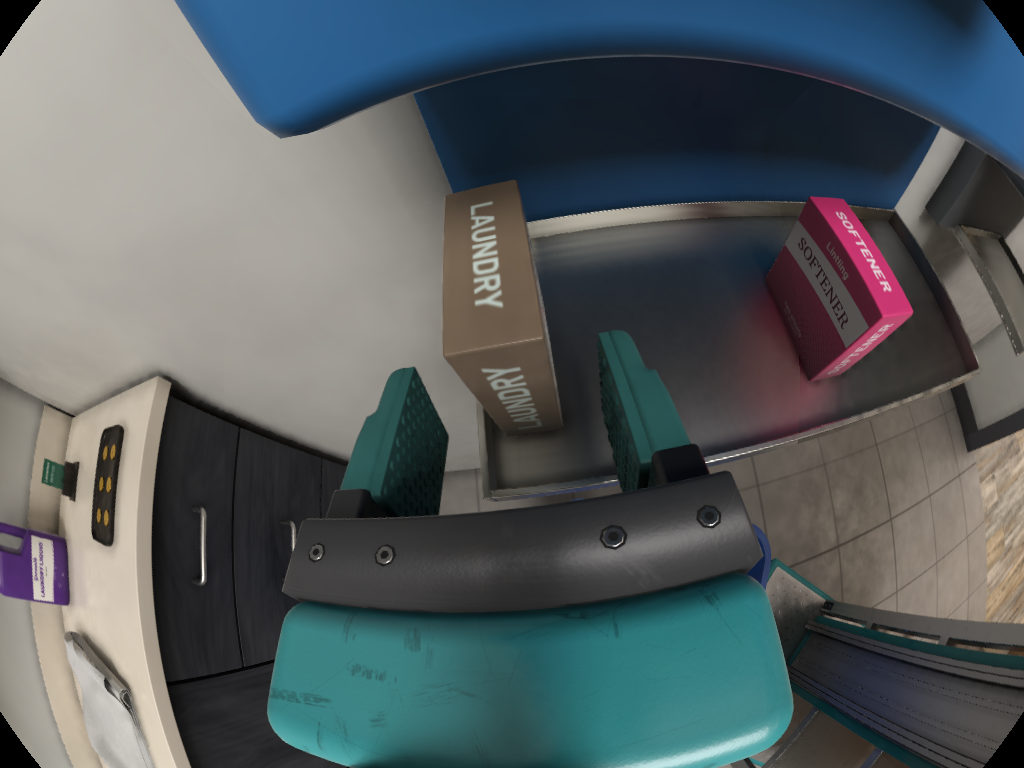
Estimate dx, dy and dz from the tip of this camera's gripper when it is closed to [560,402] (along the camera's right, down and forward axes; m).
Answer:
(0.024, 0.007, 0.059)

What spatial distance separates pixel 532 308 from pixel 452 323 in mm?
24

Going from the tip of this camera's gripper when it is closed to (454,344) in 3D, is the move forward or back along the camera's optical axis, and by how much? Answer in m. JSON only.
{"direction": "back", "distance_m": 0.028}

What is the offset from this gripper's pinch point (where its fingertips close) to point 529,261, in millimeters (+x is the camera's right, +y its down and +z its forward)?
(4, -41, -21)

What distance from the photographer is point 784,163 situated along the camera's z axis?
169 mm

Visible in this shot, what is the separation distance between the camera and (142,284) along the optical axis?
225 mm

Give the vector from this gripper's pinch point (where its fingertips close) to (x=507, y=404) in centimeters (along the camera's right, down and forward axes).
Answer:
(-0.3, 0.6, 1.2)

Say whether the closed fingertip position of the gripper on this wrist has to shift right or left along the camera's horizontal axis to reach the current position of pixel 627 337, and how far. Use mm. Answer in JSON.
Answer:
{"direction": "right", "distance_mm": 35}

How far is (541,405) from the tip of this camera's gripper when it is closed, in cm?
2.1

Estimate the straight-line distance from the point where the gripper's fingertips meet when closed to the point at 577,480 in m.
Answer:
0.057

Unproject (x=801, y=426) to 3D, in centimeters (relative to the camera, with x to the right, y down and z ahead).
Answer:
(16.1, 2.4, 15.8)

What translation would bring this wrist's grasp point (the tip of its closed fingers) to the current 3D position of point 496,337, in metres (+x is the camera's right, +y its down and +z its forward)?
(-0.005, -0.015, -0.030)

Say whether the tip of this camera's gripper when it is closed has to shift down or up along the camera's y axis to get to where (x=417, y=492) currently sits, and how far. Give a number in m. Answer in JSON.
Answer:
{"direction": "down", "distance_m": 0.031}

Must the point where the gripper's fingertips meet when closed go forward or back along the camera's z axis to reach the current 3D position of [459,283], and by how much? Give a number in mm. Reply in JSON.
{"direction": "back", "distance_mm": 20}

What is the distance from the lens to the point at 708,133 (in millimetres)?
159

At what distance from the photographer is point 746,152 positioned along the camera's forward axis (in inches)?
6.58

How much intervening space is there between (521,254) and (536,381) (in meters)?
0.043

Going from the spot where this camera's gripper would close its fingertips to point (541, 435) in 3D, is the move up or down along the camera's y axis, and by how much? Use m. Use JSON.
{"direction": "down", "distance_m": 0.024}

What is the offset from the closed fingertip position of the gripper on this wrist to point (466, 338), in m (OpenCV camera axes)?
(-0.014, -0.015, -0.028)

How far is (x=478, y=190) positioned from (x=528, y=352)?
0.073m
